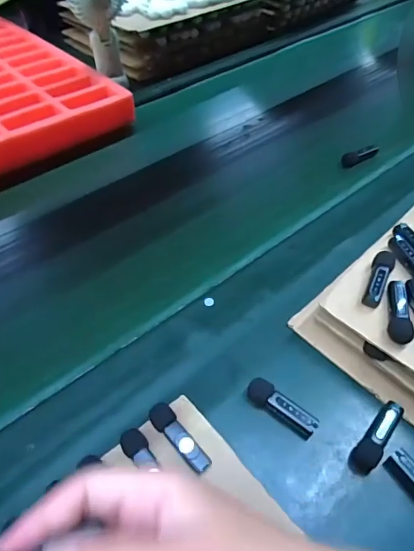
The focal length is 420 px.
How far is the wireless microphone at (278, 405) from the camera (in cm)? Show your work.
Edges: (248, 384), (316, 429)
Physical size across the line of sight ≈ 7.1 cm
Apparent size = √((316 − 248)² + (429 − 384)²) = 82 px
Distance from the camera = focal length × physical size / apparent size = 420 × 7.1 / 82 = 36.4 cm
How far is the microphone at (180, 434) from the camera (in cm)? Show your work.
Edges: (154, 405), (204, 472)
Physical size across the line of sight ≈ 6.9 cm
Apparent size = √((204 − 154)² + (472 − 405)²) = 84 px
Distance from the camera = focal length × physical size / apparent size = 420 × 6.9 / 84 = 34.5 cm
